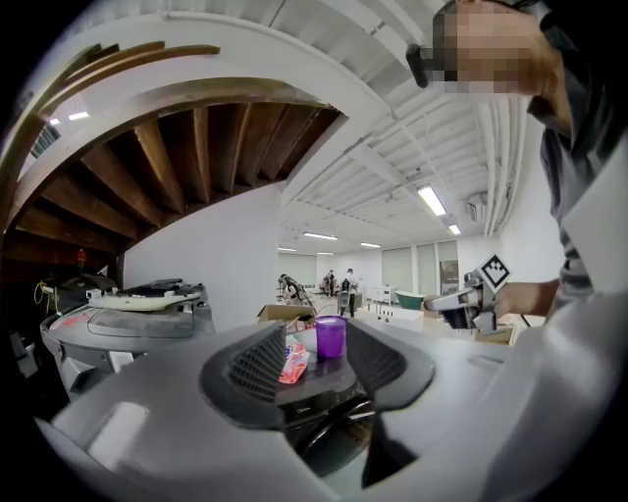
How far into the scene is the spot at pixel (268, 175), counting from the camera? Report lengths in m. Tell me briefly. Depth: 1.65m.
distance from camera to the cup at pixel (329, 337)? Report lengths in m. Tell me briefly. Estimated at 0.64m.
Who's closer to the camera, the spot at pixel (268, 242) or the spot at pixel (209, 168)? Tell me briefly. The spot at pixel (209, 168) is nearer the lens.
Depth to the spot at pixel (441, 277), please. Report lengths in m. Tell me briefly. That's 4.67m.
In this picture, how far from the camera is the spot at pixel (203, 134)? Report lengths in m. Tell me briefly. The spot at pixel (203, 134) sits about 0.61m away.
